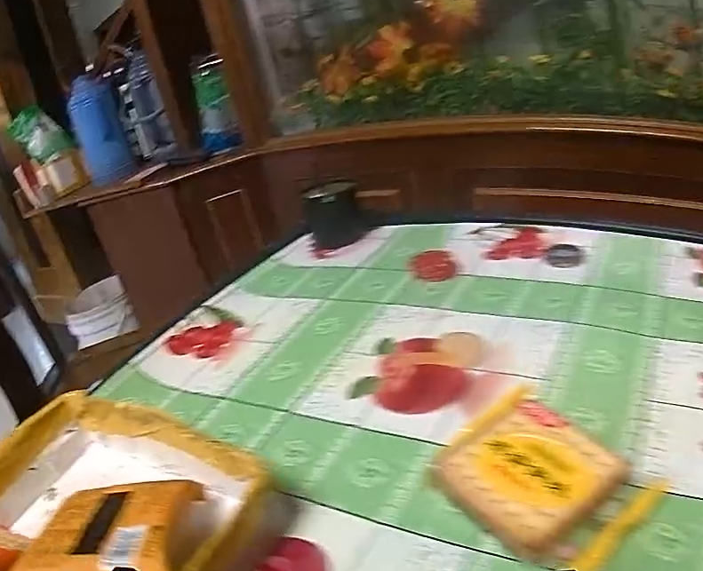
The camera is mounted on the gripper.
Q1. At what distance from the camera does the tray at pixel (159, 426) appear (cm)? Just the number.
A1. 28.6

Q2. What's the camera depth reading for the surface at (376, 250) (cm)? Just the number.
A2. 53.2

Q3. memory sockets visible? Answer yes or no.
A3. No.

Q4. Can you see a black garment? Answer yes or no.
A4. No.

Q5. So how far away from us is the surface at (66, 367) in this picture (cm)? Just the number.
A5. 110.7

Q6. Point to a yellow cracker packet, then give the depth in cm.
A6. (531, 475), 22.0 cm

